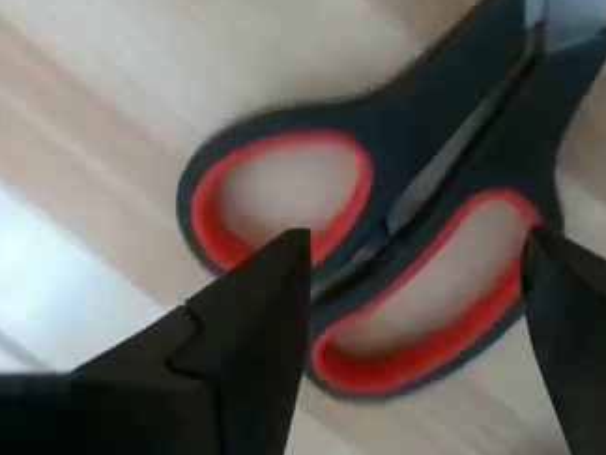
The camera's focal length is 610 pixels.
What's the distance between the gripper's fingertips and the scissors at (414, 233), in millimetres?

~24 millimetres

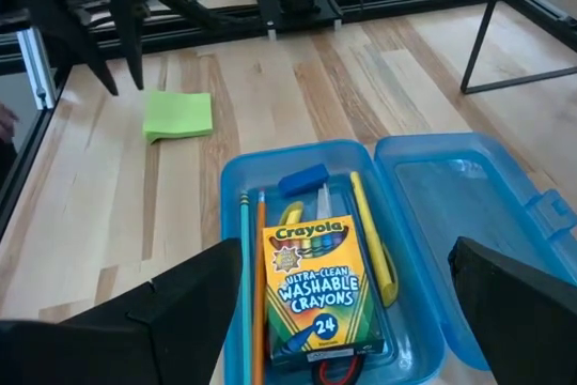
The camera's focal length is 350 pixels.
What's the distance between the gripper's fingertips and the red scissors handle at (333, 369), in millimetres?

~163 millimetres

